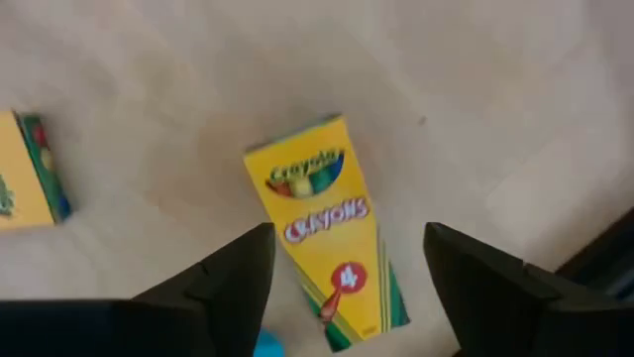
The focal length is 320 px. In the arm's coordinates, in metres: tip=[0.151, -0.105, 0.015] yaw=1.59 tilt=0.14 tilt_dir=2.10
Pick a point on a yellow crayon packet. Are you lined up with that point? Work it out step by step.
Yellow crayon packet: pixel (327, 233)
Going straight down, the gripper lands at: (340, 213)
Offset right in the image ≈ -0.005 m
Offset up in the image ≈ -0.008 m
Image right, in the arm's axes = (cos(yaw), sin(yaw)) = (cos(1.59), sin(1.59)) = (-0.019, 1.000)
Image up, in the arm's axes = (-sin(yaw), cos(yaw)) = (-1.000, -0.019)
Move = offset right × image right + offset up × image up = -0.005 × (-0.019, 1.000) + (-0.008) × (-1.000, -0.019) = (0.008, -0.005) m
Target = tip + move = (0.151, -0.105) + (0.008, -0.005) = (0.159, -0.110) m
Length of the move = √(0.008² + (-0.005)²) = 0.009 m
Lined up (within 0.02 m)? 0.009 < 0.02, so yes
